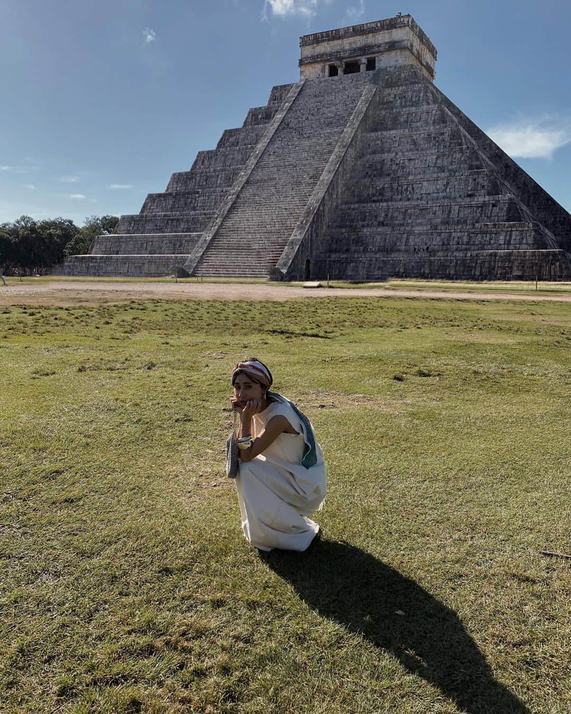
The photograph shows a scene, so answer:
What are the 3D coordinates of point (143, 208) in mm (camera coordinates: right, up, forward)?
(-10028, 10513, 35969)

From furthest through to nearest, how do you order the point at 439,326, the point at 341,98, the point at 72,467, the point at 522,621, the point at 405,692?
the point at 341,98, the point at 439,326, the point at 72,467, the point at 522,621, the point at 405,692

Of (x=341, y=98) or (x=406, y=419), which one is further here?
(x=341, y=98)

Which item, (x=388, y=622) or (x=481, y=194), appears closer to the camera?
(x=388, y=622)

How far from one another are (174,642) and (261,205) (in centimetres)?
2926

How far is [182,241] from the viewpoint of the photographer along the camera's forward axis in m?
30.7

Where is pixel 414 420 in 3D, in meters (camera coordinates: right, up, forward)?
(1.27, -0.63, 5.00)

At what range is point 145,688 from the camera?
2.04 m

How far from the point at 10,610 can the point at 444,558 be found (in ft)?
7.36

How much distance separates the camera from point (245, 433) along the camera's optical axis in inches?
115

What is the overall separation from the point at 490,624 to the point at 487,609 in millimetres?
105

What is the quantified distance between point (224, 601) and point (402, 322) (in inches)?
371

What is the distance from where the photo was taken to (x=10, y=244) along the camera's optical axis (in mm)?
55375

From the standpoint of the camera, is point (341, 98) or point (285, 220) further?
point (341, 98)

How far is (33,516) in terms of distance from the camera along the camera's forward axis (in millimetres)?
3191

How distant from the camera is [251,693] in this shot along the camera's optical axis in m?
2.02

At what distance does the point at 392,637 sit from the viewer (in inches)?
91.0

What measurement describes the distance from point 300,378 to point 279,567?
3.72m

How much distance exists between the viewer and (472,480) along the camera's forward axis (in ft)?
12.3

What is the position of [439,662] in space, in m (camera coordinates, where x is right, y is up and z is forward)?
(0.66, -1.31, 2.17)

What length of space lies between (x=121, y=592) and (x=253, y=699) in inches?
36.3

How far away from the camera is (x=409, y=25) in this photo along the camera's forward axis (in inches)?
1359

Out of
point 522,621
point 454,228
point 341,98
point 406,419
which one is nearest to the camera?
point 522,621
